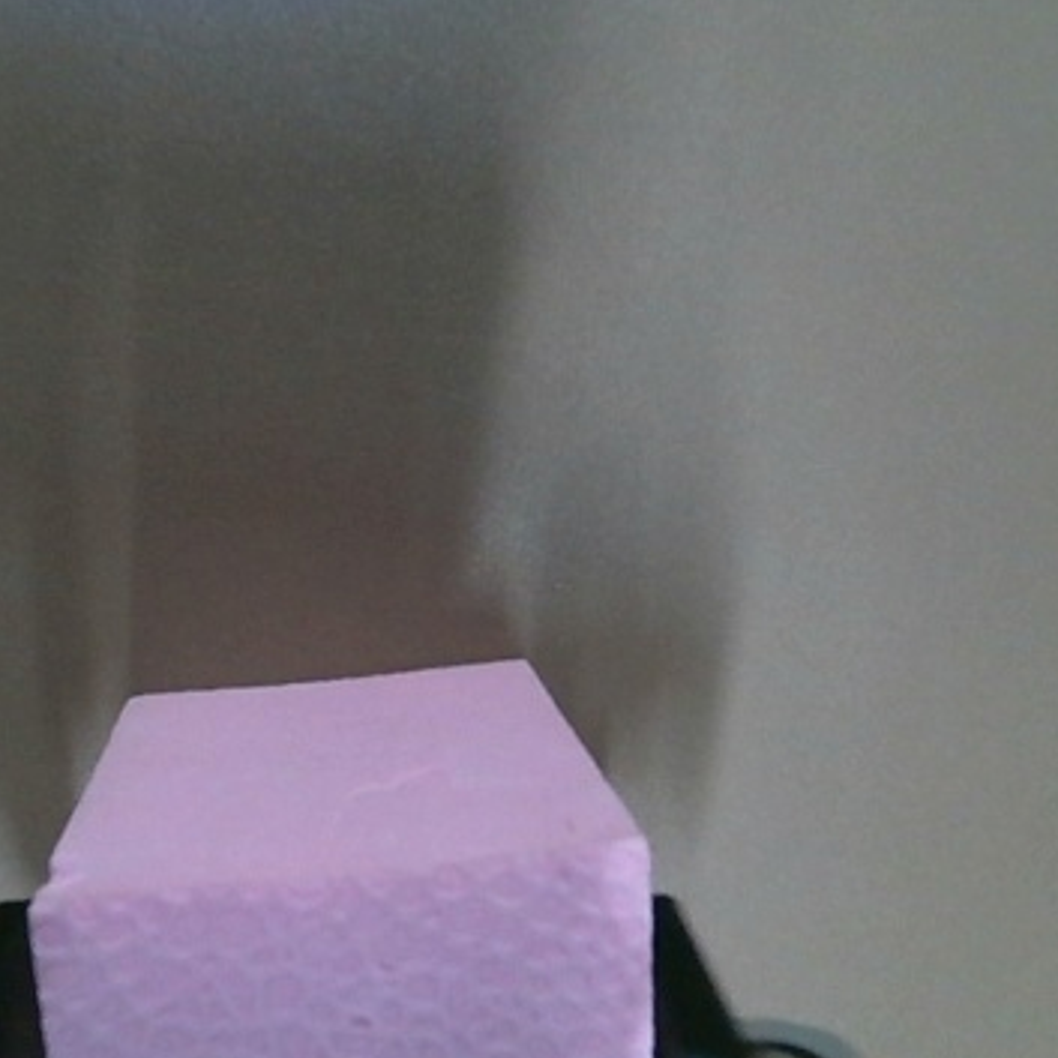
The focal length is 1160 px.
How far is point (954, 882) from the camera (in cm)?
18.5
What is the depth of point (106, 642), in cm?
16.4
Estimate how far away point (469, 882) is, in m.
0.105
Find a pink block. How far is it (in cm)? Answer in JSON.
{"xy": [343, 915], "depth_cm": 10.5}
